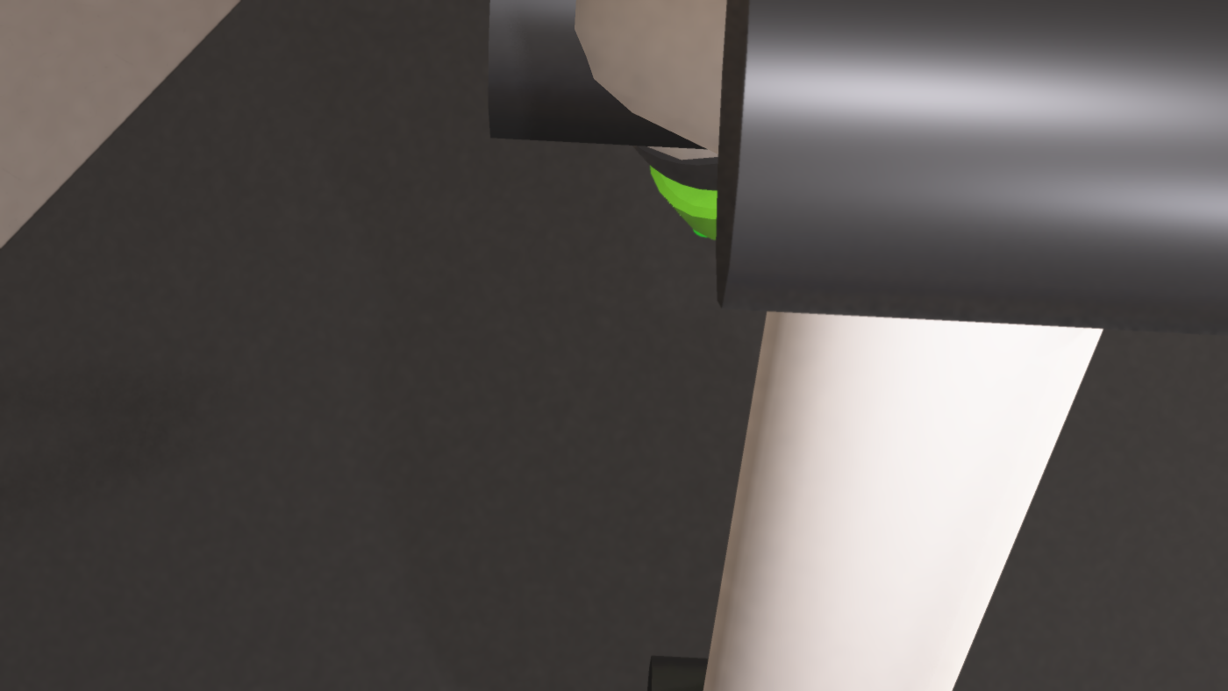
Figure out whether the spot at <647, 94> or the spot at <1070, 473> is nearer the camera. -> the spot at <647, 94>
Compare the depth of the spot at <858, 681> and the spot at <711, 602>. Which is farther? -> the spot at <711, 602>
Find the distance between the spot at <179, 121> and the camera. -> 1176 millimeters
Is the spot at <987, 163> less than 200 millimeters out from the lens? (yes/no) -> no
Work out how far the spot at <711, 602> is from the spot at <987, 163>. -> 658 millimeters
